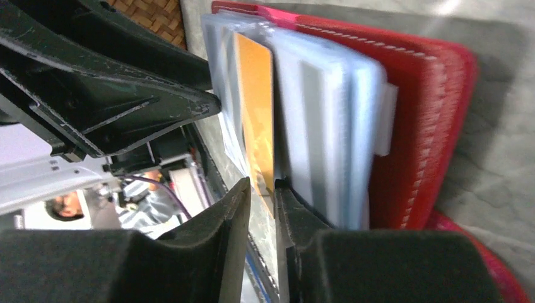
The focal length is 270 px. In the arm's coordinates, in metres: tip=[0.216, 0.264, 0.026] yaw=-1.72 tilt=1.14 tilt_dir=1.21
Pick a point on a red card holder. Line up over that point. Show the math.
Red card holder: at (429, 65)
Spot straight below the gripper: (261, 184)
Error right in the image ≈ 0.063 m
Error up in the image ≈ 0.087 m
Image right, in the arm's axes = (cos(yaw), sin(yaw)) = (cos(-1.72), sin(-1.72)) = (-0.149, -0.989)
Image up, in the arm's axes = (-sin(yaw), cos(yaw)) = (0.989, -0.149)
Move = error right · image right + error up · image up = 0.063 · (-0.149, -0.989) + 0.087 · (0.989, -0.149) = (0.077, -0.075) m
New position = tip + move = (0.216, 0.264) + (0.077, -0.075) = (0.293, 0.189) m
Length of the move = √(0.077² + (-0.075)²) = 0.107 m
Lined up before moving (within 0.02 m)? 0.107 ≥ 0.02, so no
